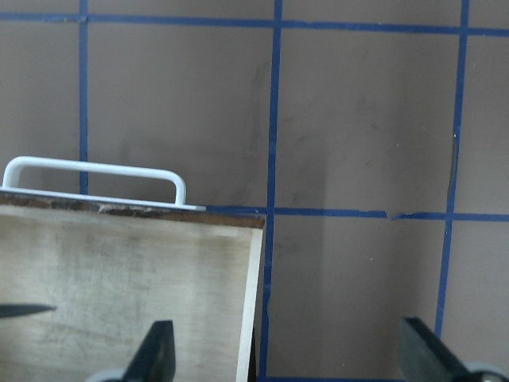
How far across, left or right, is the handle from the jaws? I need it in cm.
left 23.0
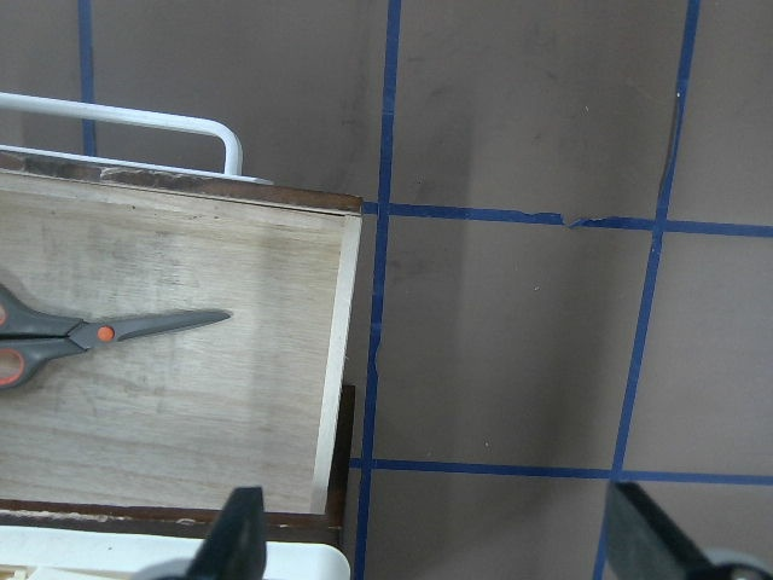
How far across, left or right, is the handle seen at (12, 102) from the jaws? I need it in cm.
left 22.8
